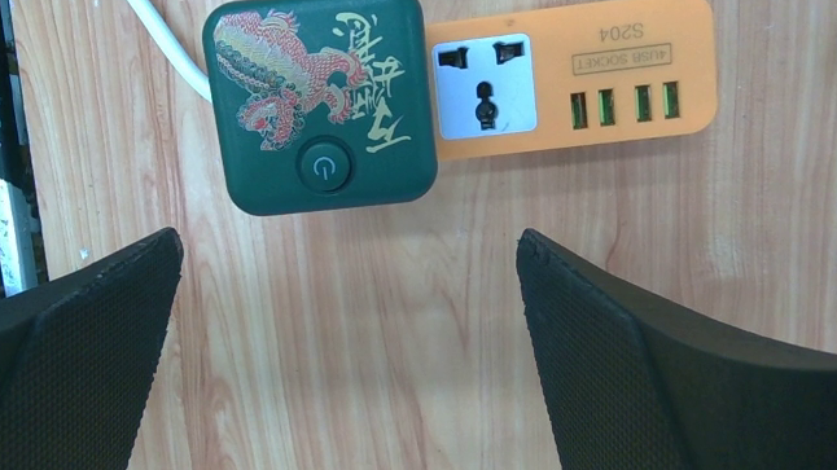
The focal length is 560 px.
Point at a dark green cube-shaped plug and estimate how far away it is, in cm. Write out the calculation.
Position in the image: (315, 55)
Opposite edges: (215, 114), (427, 87)
Span in pixels = sqrt((427 - 215)^2 + (114 - 87)^2) = 214 px
Actual span ≈ 5.5 cm
Distance from the camera = focal length * actual span / span in pixels = 560 * 5.5 / 214 = 14.4 cm
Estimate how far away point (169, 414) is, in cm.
25.8
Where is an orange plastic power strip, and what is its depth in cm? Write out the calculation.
Position in the image: (613, 58)
Opposite edges: (566, 6), (581, 145)
Span in pixels = sqrt((581 - 566)^2 + (145 - 6)^2) = 140 px
Actual span ≈ 4.8 cm
Distance from the camera = focal length * actual span / span in pixels = 560 * 4.8 / 140 = 19.2 cm
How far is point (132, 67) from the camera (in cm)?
23.7
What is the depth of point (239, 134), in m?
0.14
